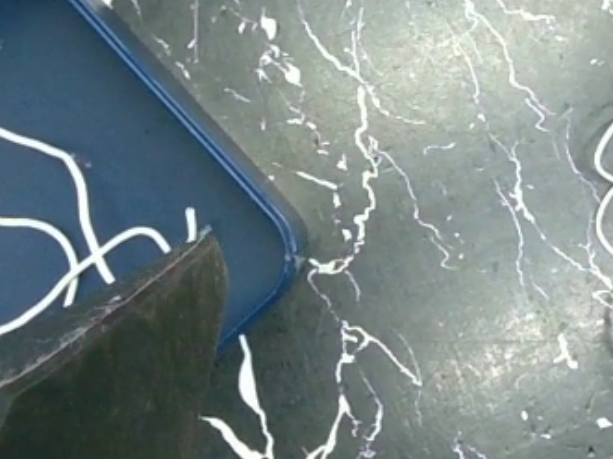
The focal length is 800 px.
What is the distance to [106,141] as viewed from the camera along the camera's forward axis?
33.8 cm

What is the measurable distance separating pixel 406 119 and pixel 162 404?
0.743 ft

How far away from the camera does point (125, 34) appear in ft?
1.019

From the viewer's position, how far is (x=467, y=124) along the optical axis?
33.0cm

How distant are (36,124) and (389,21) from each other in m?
0.148

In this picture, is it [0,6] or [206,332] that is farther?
[0,6]

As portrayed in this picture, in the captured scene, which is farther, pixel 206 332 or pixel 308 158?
pixel 308 158

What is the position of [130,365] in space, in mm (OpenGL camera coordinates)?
(-23, -18, -115)

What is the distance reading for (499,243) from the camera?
0.332m

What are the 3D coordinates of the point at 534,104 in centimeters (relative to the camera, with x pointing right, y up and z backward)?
(9.7, 5.3, -32.8)

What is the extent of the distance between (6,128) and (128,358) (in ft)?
0.829

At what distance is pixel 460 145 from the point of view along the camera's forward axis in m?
0.331

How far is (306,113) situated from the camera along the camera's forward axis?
33.5 centimetres

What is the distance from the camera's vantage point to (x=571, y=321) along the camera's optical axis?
1.088 ft

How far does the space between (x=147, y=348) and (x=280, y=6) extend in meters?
0.240

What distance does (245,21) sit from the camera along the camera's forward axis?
0.335 metres

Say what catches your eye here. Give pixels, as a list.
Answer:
- navy tray (232, 174)
